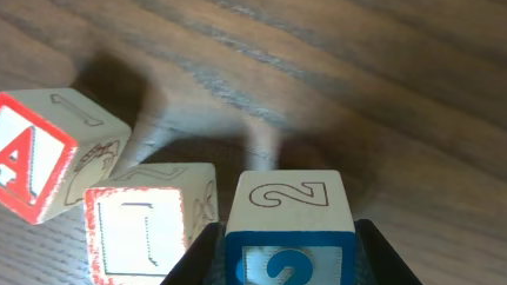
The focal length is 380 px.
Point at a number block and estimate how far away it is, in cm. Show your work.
Pixel: (152, 209)
Edge pixels: (86, 229), (215, 221)
Size in pixels = sqrt((215 - 86)**2 + (229 - 221)**2) = 129 px
True size ~ 3.8 cm
Distance = focal length * true size / size in pixels = 380 * 3.8 / 129 = 11.2 cm
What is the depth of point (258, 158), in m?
0.132
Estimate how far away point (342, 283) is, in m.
0.088
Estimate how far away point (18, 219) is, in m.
0.147
